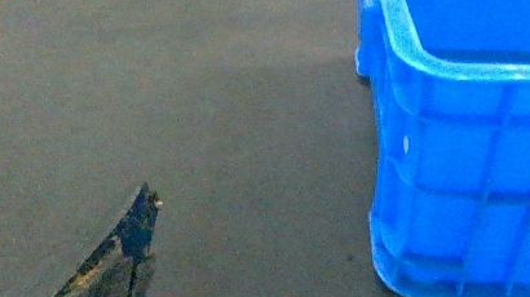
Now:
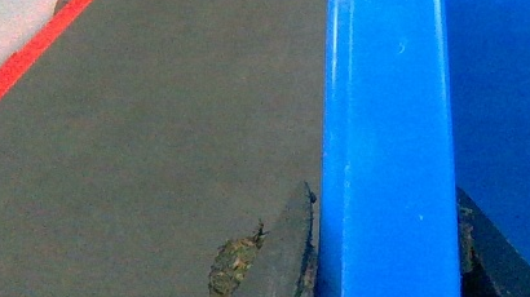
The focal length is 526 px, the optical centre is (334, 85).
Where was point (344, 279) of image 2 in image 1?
moved
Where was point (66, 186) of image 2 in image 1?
[90, 28]
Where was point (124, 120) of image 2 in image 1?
out of view
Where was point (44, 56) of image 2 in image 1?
out of view
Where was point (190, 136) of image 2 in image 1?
[191, 7]
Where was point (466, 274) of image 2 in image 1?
on the gripper
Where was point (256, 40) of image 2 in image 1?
out of view
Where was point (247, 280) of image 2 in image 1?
on the gripper
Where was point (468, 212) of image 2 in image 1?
on the gripper
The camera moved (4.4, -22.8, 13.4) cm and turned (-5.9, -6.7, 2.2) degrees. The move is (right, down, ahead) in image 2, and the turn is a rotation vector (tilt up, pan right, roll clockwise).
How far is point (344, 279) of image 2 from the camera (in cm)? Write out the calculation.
Same point in image 1: it moved, so can't triangulate
Depth ≈ 6.6 cm
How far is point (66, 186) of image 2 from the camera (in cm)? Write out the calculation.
Same point in image 1: (90, 28)
Lens distortion: small
With the camera's turn undone = (90, 28) rotated by (5.9, 6.7, -2.2) degrees = (155, -16)
Shift in y = -16 - 186 = -202 px
Pixels from centre = -16 - 85 = -101 px
Depth = (focal length × move down - pixels from centre × move ahead) / shift = (526 × (-22.8) - (-101) × 13.4) / (-202) = (-11992.8 - (-1353.4)) / (-202) = -10639.4 / (-202) = 52.7 cm
